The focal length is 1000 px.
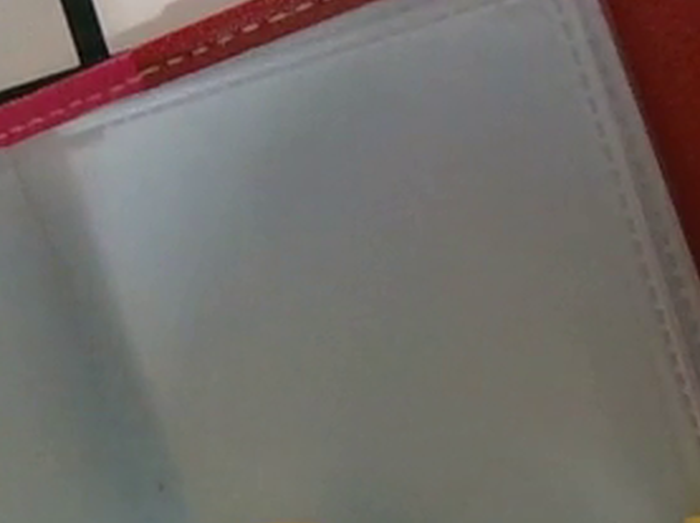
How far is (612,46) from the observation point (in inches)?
3.10

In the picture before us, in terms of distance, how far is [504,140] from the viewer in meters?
0.08

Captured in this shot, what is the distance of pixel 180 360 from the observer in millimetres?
100

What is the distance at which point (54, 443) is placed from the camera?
104mm

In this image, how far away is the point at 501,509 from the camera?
0.09m

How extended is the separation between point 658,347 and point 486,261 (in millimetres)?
16

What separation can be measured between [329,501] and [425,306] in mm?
23

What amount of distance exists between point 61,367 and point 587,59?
0.06 m

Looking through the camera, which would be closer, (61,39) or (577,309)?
(577,309)

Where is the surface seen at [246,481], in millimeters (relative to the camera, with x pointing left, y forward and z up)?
(10, 101, -21)

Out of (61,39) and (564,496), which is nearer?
(564,496)

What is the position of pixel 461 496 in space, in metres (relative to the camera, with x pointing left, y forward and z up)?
(-0.010, 0.093, -0.022)

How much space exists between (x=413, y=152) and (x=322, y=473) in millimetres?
33

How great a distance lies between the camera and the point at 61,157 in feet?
0.34

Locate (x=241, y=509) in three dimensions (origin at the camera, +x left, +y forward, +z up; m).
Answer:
(0.010, 0.103, -0.024)

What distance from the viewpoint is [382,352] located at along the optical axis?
0.298 feet

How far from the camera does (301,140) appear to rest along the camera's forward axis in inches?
3.52

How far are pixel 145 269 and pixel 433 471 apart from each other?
34 mm

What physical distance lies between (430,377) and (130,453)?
1.38 inches

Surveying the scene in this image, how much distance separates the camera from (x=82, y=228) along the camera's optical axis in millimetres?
103
